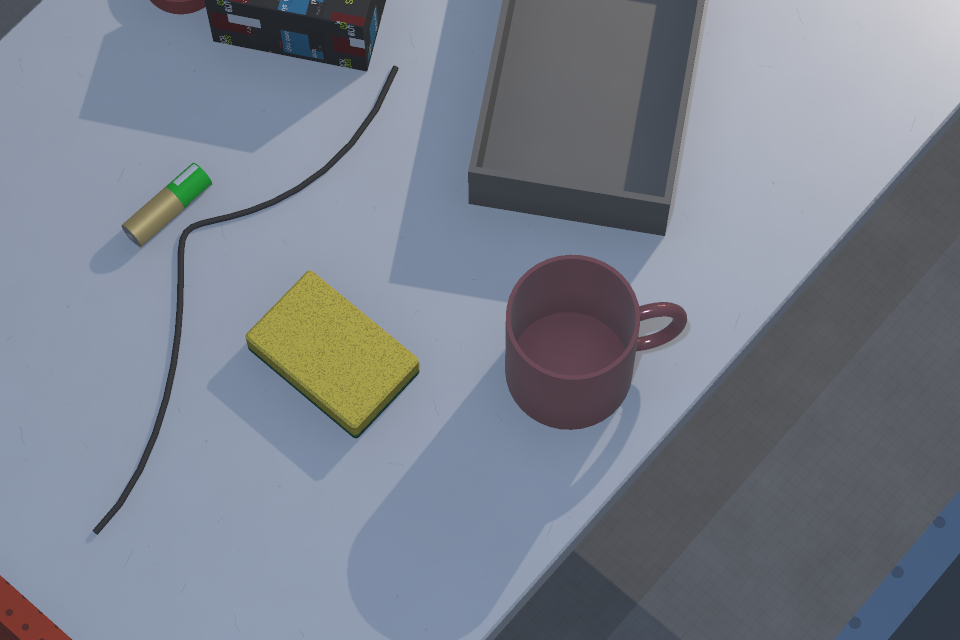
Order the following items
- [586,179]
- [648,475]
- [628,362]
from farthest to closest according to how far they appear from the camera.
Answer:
[648,475]
[586,179]
[628,362]

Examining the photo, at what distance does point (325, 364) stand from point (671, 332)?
242mm

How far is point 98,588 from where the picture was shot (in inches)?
68.65

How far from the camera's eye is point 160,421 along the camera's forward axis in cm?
178.4

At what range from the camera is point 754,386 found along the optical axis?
2803 millimetres

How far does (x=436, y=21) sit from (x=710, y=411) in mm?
988

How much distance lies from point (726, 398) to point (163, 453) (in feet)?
3.711

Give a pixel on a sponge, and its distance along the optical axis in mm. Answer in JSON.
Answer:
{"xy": [332, 354], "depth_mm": 1780}

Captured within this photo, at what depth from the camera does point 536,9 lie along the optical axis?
1.904m

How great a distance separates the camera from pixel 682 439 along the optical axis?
278.1 cm

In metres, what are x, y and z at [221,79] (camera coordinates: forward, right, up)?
(1.886, -0.191, 0.178)

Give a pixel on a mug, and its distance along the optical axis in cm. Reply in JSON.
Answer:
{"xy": [577, 338], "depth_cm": 180.6}

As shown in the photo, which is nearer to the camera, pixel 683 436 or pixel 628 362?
pixel 628 362

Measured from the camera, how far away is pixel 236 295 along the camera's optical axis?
5.981ft

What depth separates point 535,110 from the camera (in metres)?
1.873

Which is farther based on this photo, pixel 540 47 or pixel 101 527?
pixel 540 47

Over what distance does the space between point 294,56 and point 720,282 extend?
1.177 feet

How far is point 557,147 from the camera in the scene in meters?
1.862

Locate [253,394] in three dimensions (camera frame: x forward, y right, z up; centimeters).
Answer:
(179.5, -16.0, -5.2)
